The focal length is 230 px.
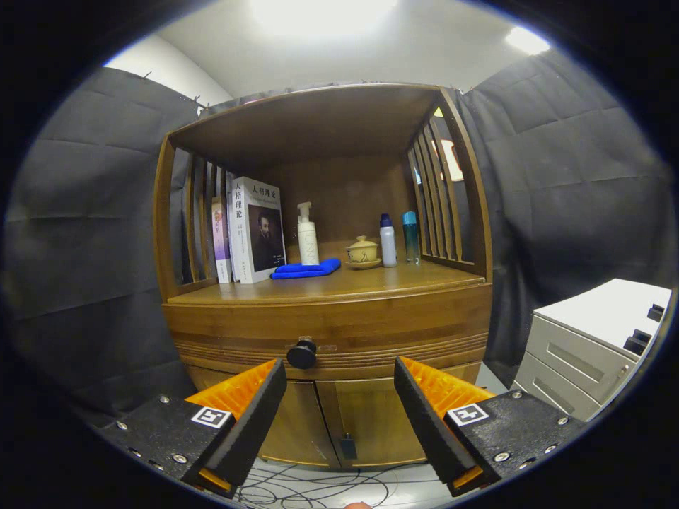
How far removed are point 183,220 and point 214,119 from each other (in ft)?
2.710

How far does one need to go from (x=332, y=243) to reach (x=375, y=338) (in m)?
0.414

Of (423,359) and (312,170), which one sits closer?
(423,359)

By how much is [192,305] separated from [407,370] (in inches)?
13.54

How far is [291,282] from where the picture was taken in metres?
0.445

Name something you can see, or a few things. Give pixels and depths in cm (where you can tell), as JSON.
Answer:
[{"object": "bench", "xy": [373, 281]}, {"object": "lidded cup", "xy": [363, 252], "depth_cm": 53.2}, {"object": "closed drawer", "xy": [331, 329], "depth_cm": 29.2}, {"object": "pump bottle", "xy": [308, 235], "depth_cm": 56.2}, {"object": "blue cloth", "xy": [305, 269], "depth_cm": 50.3}]

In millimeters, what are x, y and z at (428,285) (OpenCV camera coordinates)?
(120, 48, 293)

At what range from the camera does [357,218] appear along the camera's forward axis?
25.79 inches

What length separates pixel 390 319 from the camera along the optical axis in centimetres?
28.5

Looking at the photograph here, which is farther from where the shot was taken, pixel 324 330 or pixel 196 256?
pixel 196 256

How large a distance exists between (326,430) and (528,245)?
1.142 m

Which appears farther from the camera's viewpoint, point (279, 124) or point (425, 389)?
point (279, 124)

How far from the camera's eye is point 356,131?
0.472 metres

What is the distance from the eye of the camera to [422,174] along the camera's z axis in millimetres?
529

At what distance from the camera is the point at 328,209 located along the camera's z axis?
66.0 cm

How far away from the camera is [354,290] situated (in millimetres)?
318

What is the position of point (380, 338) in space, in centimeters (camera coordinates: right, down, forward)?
(5.6, 12.9, 28.7)

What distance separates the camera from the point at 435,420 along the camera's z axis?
0.209ft
